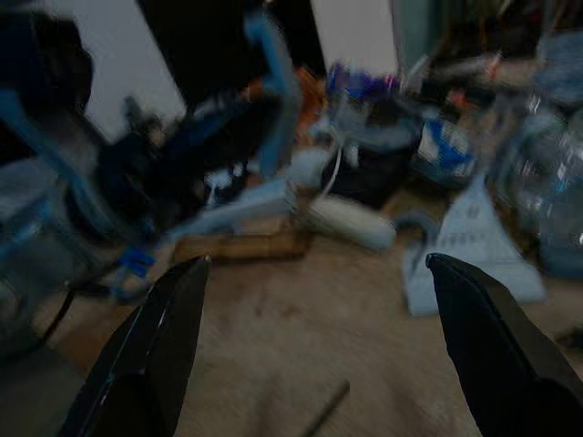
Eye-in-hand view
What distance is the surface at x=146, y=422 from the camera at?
6.9 centimetres
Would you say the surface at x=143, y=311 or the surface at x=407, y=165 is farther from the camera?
The surface at x=407, y=165
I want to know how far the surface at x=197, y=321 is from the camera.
9.8 centimetres
